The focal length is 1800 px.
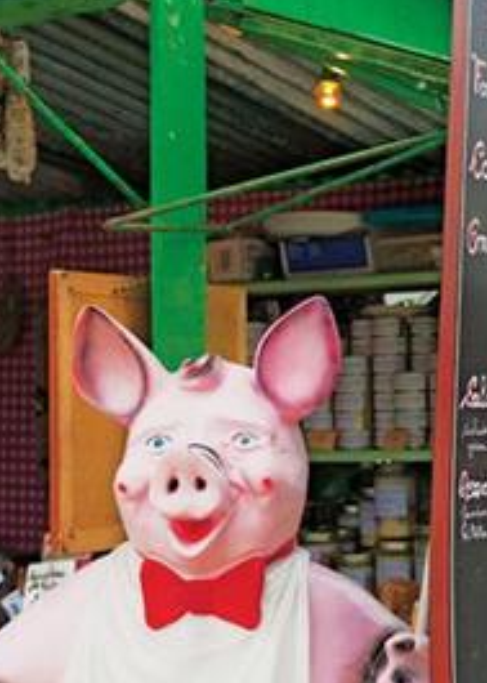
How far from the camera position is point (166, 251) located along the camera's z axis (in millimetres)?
3612

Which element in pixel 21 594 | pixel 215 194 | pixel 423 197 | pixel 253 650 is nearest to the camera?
pixel 253 650

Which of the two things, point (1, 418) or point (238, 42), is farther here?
point (1, 418)

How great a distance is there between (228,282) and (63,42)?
169cm

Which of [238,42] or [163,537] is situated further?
[238,42]

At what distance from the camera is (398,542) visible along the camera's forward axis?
596 centimetres

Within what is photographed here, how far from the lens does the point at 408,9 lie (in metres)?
4.49

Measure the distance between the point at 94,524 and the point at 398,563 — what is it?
8.08ft

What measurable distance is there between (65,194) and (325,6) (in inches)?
128

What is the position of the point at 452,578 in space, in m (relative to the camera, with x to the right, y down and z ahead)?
(0.32, 0.36, 2.73)

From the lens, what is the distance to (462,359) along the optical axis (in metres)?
2.79

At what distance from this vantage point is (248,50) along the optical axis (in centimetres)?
472

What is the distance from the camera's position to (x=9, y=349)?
7.22m

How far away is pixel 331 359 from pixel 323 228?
10.9 ft

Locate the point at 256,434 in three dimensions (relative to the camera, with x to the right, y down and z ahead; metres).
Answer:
(0.02, 0.14, 2.77)

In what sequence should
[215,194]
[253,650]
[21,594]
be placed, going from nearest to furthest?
[253,650] → [215,194] → [21,594]

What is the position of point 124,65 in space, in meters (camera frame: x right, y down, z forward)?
(-0.32, -0.74, 4.86)

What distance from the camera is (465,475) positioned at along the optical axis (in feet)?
9.18

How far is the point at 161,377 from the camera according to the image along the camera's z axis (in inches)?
114

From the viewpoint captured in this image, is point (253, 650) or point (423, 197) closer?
point (253, 650)

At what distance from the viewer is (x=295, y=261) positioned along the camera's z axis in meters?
6.21

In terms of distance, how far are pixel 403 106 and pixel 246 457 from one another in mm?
2820

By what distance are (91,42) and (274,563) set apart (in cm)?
223
